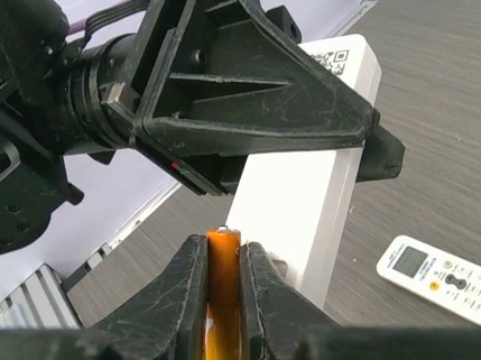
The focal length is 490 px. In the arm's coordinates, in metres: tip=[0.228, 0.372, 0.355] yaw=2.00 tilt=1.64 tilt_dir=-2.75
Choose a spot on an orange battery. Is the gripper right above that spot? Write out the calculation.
Orange battery: pixel (223, 308)
Going straight down, the gripper lands: below the picture
Gap right in the picture ≈ 0.002 m
Gap up in the picture ≈ -0.021 m (measured parallel to the ground, though from here the point appears above the landing spot)
Picture right, in the arm's axes = (cos(yaw), sin(yaw)) = (cos(2.00), sin(2.00)) = (-0.416, 0.909)
Picture up, in the arm's axes = (-sin(yaw), cos(yaw)) = (-0.909, -0.416)
Move = gap right * picture right + gap up * picture up = 0.002 * (-0.416, 0.909) + (-0.021) * (-0.909, -0.416) = (0.018, 0.011) m
Target = tip + move = (0.228, 0.372) + (0.018, 0.011) = (0.246, 0.383) m
Distance to move = sqrt(0.018^2 + 0.011^2) = 0.021 m
Lined up (within 0.02 m)? 0.021 >= 0.02, so no
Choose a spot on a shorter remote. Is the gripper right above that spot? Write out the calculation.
Shorter remote: pixel (455, 282)
Going straight down, the gripper lands: below the picture
Gap right in the picture ≈ 0.076 m
Gap up in the picture ≈ 0.153 m
Picture right, in the arm's axes = (cos(yaw), sin(yaw)) = (cos(2.00), sin(2.00)) = (-0.416, 0.909)
Picture up, in the arm's axes = (-sin(yaw), cos(yaw)) = (-0.909, -0.416)
Move = gap right * picture right + gap up * picture up = 0.076 * (-0.416, 0.909) + 0.153 * (-0.909, -0.416) = (-0.171, 0.005) m
Target = tip + move = (0.228, 0.372) + (-0.171, 0.005) = (0.057, 0.377) m
Distance to move = sqrt((-0.171)^2 + 0.005^2) = 0.171 m
Lined up (within 0.02 m)? 0.171 >= 0.02, so no
